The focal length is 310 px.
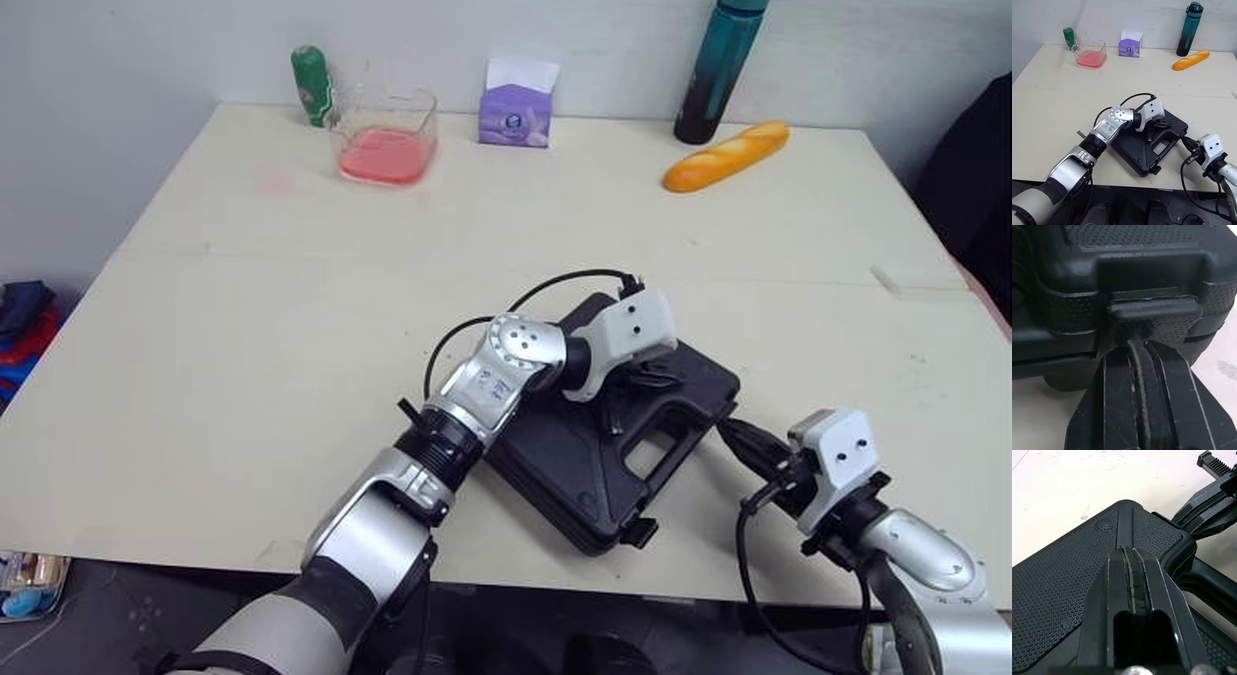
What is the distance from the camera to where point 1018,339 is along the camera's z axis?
8.7cm

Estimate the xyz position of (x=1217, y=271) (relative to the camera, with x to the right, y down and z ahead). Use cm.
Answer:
(2.9, -2.0, 9.6)

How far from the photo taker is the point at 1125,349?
86mm

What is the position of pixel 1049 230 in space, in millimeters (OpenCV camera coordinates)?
(-21, -29, 84)

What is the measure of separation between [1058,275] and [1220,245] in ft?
0.173

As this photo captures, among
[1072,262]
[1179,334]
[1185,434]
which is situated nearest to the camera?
[1185,434]

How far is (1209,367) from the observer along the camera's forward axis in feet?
0.455

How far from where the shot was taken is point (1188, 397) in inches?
2.55

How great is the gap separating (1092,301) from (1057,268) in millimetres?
13

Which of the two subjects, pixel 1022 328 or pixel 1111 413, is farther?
pixel 1022 328

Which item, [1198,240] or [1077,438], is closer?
[1077,438]

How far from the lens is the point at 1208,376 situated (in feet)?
0.444

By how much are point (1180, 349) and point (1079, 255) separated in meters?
0.054

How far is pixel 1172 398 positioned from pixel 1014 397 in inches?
2.77

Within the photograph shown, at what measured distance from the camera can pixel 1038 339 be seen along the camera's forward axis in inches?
3.50

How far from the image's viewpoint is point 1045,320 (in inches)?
3.51

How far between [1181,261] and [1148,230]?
13 millimetres

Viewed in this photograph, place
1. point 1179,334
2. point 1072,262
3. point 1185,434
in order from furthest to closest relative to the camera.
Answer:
1. point 1179,334
2. point 1072,262
3. point 1185,434

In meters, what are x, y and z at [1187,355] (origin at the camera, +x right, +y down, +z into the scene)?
(0.024, 0.007, 0.119)

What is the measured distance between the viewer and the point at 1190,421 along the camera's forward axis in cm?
6.1

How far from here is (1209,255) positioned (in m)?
0.095

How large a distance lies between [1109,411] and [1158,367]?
0.019 m

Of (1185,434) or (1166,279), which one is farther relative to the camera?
(1166,279)
